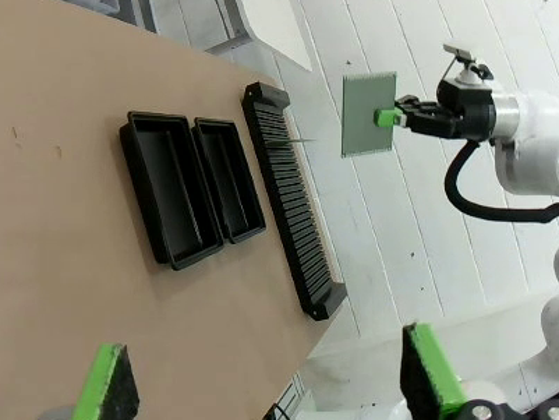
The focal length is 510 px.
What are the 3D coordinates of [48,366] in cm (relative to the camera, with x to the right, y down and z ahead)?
(-19.4, 13.3, 38.0)

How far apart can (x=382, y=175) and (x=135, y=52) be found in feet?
5.126

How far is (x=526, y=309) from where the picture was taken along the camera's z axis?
73.94 inches

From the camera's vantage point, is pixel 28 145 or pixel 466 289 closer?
pixel 28 145

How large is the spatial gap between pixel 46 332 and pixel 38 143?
178mm

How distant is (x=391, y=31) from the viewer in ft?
6.593

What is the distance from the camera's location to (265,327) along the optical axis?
79.0 cm

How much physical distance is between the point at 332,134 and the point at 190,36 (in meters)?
0.895

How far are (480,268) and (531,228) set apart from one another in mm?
272

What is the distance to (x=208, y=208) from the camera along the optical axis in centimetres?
68.4

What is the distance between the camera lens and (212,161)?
766 millimetres

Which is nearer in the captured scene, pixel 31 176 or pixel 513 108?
pixel 31 176

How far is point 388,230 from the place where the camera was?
2.093 meters

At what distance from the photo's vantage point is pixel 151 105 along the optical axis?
25.66 inches

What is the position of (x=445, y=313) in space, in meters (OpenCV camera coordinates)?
(0.699, 0.439, 2.025)

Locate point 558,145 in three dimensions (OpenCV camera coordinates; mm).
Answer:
(426, -95, 686)

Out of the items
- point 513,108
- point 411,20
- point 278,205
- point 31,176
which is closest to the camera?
point 31,176

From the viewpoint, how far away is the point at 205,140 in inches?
30.14

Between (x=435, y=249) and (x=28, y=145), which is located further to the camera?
(x=435, y=249)

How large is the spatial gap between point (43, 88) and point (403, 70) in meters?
1.783

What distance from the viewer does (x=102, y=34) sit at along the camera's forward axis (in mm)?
583

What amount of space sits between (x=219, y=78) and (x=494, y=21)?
149.2 cm

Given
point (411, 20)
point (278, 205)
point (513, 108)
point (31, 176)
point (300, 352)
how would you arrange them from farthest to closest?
1. point (411, 20)
2. point (278, 205)
3. point (300, 352)
4. point (513, 108)
5. point (31, 176)
